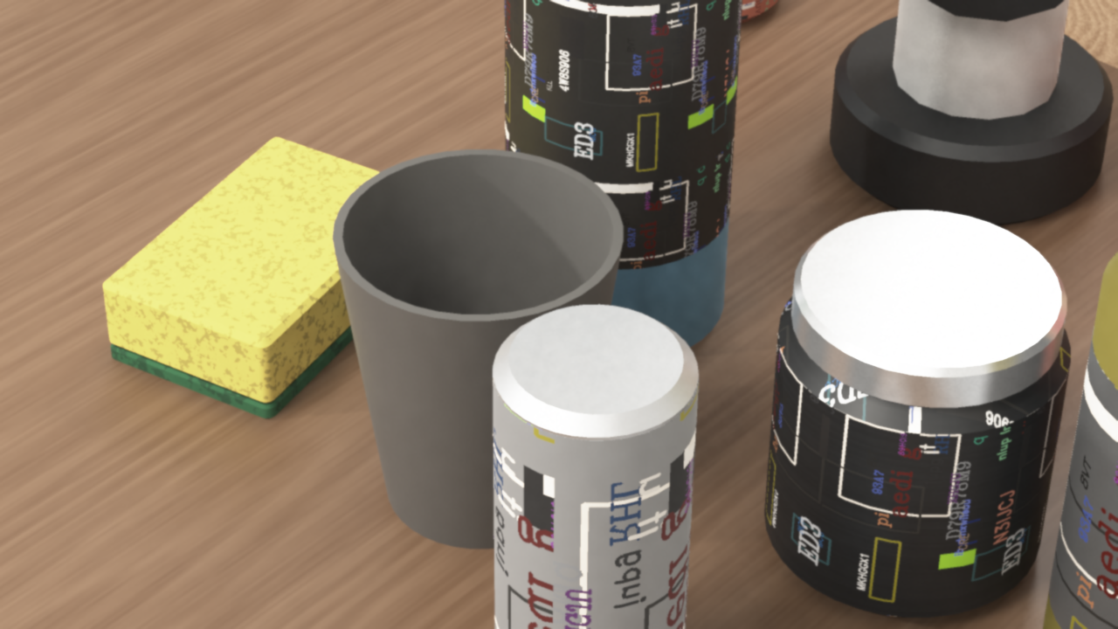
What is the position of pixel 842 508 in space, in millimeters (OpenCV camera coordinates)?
(83, 57, 764)

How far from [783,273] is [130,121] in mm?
259

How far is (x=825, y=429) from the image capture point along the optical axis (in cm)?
75.2

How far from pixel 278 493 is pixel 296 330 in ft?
0.184

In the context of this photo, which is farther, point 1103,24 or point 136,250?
point 1103,24

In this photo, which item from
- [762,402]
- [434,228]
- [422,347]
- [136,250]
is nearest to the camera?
[422,347]

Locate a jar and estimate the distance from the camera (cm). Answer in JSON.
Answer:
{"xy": [916, 413], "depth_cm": 73.8}

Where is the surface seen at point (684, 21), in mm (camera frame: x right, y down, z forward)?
(38, -90, 805)

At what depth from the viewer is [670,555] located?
0.692 m

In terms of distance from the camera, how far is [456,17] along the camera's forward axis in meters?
1.057

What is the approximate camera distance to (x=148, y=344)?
2.845 feet

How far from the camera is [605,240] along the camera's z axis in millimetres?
785

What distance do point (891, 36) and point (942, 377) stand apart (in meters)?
0.283

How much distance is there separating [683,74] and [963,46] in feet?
0.489

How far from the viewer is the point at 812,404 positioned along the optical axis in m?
0.752

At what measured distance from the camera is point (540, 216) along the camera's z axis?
31.89 inches

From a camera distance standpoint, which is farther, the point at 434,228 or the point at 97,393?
the point at 97,393

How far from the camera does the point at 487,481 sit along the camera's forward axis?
2.587ft
